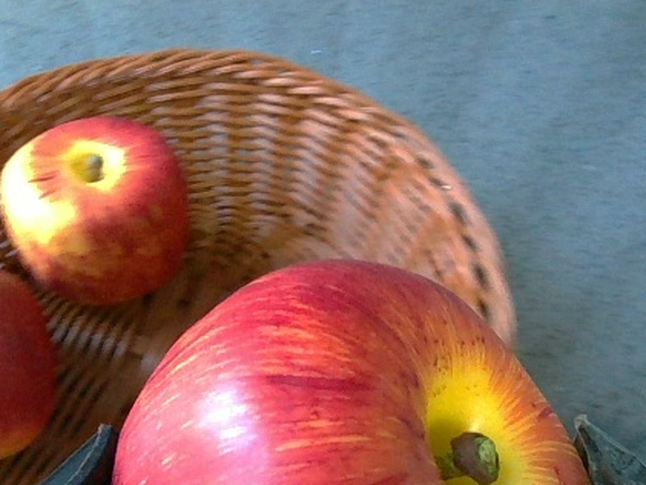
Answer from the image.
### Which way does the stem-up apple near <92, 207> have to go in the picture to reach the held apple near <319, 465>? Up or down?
down

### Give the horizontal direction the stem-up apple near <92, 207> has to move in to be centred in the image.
right

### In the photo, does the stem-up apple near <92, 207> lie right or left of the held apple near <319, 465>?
left

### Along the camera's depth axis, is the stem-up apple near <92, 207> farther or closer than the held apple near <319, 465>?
farther

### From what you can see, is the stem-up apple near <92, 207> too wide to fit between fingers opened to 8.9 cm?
no

